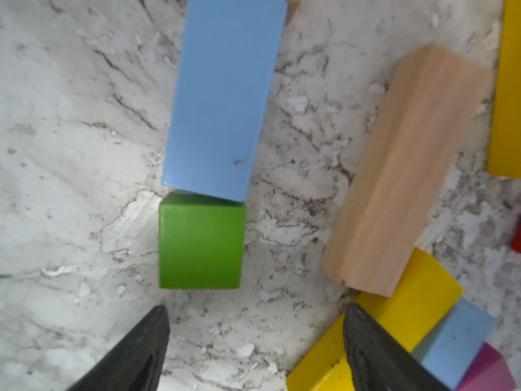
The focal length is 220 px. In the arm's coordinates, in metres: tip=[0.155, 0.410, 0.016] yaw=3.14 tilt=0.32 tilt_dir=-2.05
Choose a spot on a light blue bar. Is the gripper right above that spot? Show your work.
Light blue bar: pixel (224, 98)
Where the gripper would land: (249, 306)
Gap right in the picture ~ -0.010 m
Gap up in the picture ~ 0.082 m
Picture right, in the arm's axes = (cos(yaw), sin(yaw)) = (cos(3.14), sin(3.14)) = (-1.000, 0.002)
Picture up, in the arm's axes = (-sin(yaw), cos(yaw)) = (-0.002, -1.000)
Move = gap right * picture right + gap up * picture up = -0.010 * (-1.000, 0.002) + 0.082 * (-0.002, -1.000) = (0.010, -0.082) m
Goal = tip + move = (0.155, 0.410) + (0.010, -0.082) = (0.165, 0.328) m
Distance to move = sqrt(0.010**2 + (-0.082)**2) = 0.083 m
Lined up (within 0.02 m)? 0.083 >= 0.02, so no
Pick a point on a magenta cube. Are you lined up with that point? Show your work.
Magenta cube: pixel (488, 372)
Where the gripper would land: (249, 306)
Gap right in the picture ~ 0.123 m
Gap up in the picture ~ -0.038 m
Picture right, in the arm's axes = (cos(yaw), sin(yaw)) = (cos(3.14), sin(3.14)) = (-1.000, 0.002)
Picture up, in the arm's axes = (-sin(yaw), cos(yaw)) = (-0.002, -1.000)
Move = gap right * picture right + gap up * picture up = 0.123 * (-1.000, 0.002) + (-0.038) * (-0.002, -1.000) = (-0.123, 0.038) m
Goal = tip + move = (0.155, 0.410) + (-0.123, 0.038) = (0.032, 0.448) m
Distance to move = sqrt((-0.123)**2 + 0.038**2) = 0.129 m
Lined up (within 0.02 m)? 0.129 >= 0.02, so no
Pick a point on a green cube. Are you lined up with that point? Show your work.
Green cube: pixel (201, 241)
Where the gripper would land: (249, 306)
Gap right in the picture ~ -0.019 m
Gap up in the picture ~ 0.038 m
Picture right, in the arm's axes = (cos(yaw), sin(yaw)) = (cos(3.14), sin(3.14)) = (-1.000, 0.002)
Picture up, in the arm's axes = (-sin(yaw), cos(yaw)) = (-0.002, -1.000)
Move = gap right * picture right + gap up * picture up = -0.019 * (-1.000, 0.002) + 0.038 * (-0.002, -1.000) = (0.019, -0.038) m
Goal = tip + move = (0.155, 0.410) + (0.019, -0.038) = (0.174, 0.372) m
Distance to move = sqrt(0.019**2 + (-0.038)**2) = 0.042 m
Lined up (within 0.02 m)? 0.042 >= 0.02, so no
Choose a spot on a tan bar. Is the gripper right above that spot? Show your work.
Tan bar: pixel (406, 169)
Where the gripper would land: (249, 306)
Gap right in the picture ~ 0.058 m
Gap up in the picture ~ 0.061 m
Picture right, in the arm's axes = (cos(yaw), sin(yaw)) = (cos(3.14), sin(3.14)) = (-1.000, 0.002)
Picture up, in the arm's axes = (-sin(yaw), cos(yaw)) = (-0.002, -1.000)
Move = gap right * picture right + gap up * picture up = 0.058 * (-1.000, 0.002) + 0.061 * (-0.002, -1.000) = (-0.058, -0.061) m
Goal = tip + move = (0.155, 0.410) + (-0.058, -0.061) = (0.097, 0.349) m
Distance to move = sqrt((-0.058)**2 + (-0.061)**2) = 0.084 m
Lined up (within 0.02 m)? 0.084 >= 0.02, so no
